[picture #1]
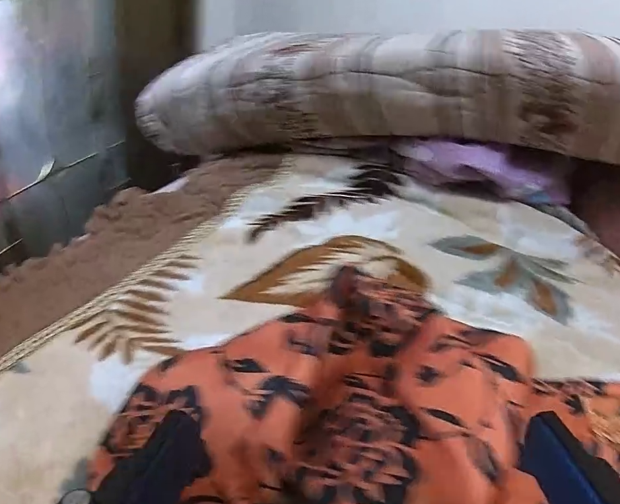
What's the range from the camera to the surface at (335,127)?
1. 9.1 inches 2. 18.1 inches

2

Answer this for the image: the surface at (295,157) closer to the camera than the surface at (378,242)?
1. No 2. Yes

1

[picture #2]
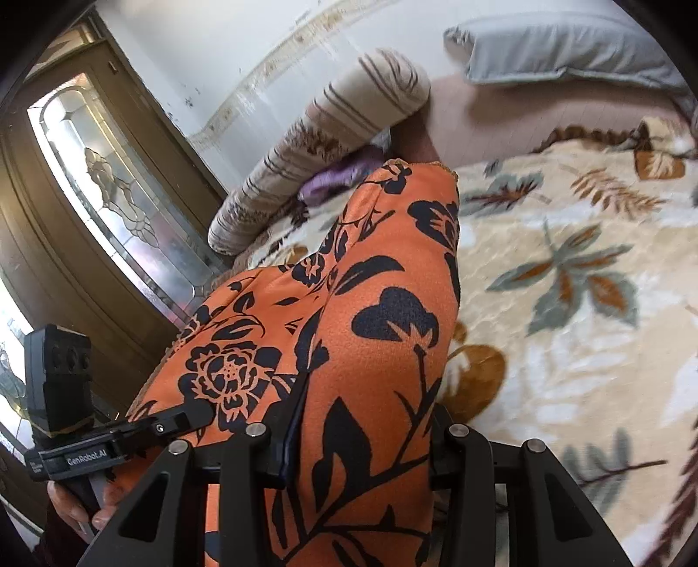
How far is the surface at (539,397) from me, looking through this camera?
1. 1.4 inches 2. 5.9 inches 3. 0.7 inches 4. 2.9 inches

2

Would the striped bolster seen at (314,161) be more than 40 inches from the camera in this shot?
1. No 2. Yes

1

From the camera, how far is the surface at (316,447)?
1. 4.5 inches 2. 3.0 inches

2

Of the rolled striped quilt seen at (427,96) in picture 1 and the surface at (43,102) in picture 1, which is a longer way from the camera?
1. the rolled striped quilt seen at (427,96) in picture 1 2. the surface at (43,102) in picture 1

2

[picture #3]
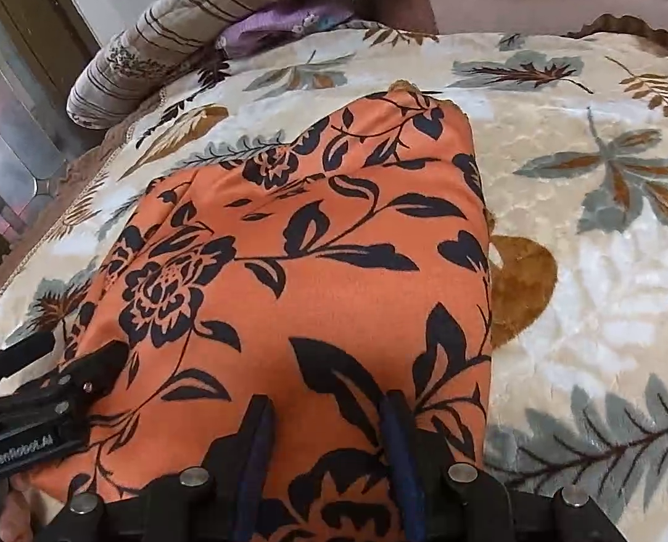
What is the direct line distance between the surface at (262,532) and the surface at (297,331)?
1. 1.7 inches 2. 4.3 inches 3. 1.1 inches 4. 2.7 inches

4

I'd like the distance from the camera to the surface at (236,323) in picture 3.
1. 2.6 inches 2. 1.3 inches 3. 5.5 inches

3

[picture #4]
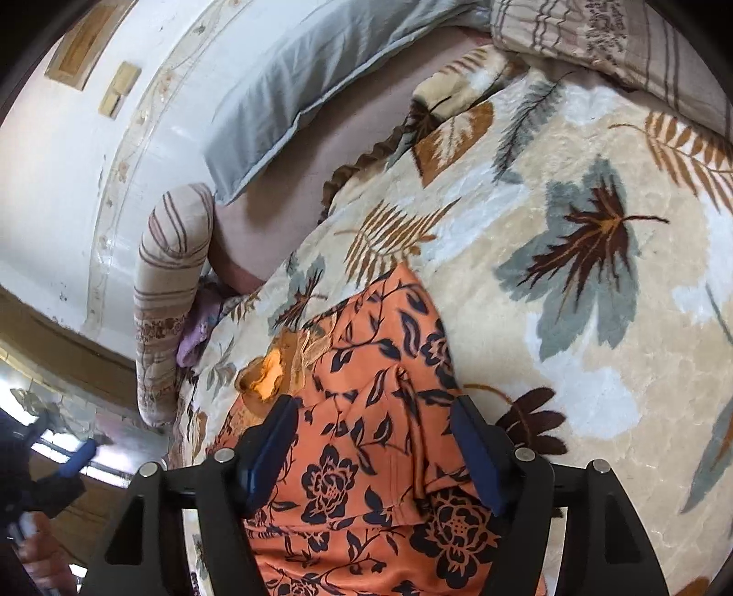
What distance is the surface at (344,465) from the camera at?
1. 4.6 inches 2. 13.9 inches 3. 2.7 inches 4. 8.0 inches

4

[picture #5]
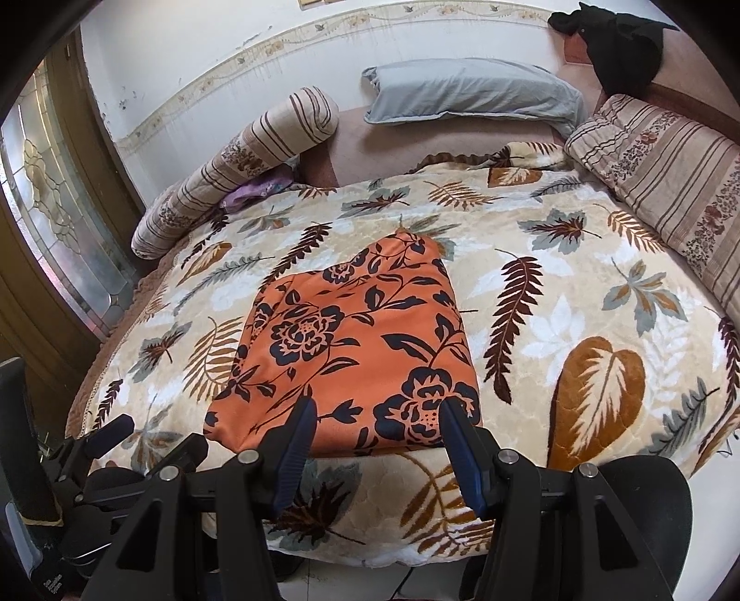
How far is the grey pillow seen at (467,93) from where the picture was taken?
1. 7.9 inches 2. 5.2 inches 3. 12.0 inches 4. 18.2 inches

4

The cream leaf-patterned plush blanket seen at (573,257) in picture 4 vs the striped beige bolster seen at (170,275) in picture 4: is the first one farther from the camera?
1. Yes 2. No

2

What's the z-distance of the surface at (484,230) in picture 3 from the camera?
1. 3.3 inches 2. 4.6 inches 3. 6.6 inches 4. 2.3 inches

3

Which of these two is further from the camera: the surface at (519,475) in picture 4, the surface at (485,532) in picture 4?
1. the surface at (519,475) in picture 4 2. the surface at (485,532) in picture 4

2

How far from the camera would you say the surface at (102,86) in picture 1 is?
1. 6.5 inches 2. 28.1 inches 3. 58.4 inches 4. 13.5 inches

2

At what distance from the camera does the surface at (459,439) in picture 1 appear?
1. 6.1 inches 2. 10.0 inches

1

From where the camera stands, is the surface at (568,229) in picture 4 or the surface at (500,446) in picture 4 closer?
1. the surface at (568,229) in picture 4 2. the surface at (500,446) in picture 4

2

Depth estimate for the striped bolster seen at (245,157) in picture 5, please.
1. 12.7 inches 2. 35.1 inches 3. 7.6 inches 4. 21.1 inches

4

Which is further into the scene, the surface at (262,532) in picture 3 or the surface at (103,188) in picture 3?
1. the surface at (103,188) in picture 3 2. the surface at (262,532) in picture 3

1

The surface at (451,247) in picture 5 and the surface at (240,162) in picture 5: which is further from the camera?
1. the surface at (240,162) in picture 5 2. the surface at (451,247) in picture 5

1

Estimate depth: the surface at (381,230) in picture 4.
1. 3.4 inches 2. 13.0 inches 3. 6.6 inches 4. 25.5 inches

2

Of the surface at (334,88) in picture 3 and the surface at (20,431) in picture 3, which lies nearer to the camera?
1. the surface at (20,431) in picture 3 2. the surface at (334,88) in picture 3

1

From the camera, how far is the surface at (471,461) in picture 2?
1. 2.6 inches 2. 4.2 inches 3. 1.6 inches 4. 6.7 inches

1

